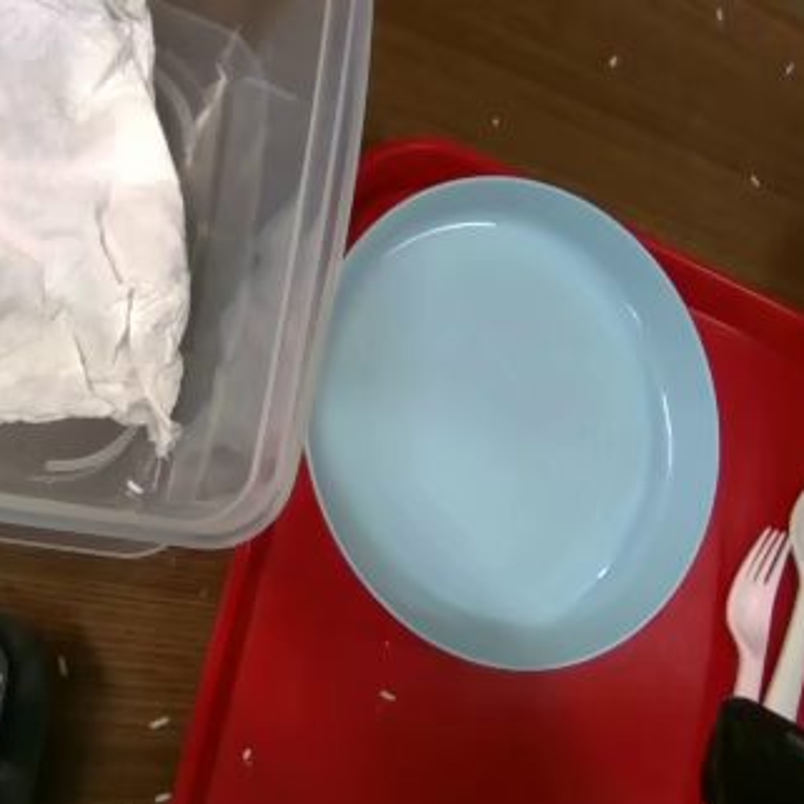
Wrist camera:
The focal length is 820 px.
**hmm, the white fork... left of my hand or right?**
right

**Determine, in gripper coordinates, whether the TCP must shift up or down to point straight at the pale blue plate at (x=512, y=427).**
down

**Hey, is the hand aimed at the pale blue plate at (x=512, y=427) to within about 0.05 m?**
no

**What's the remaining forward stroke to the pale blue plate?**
0.222 m

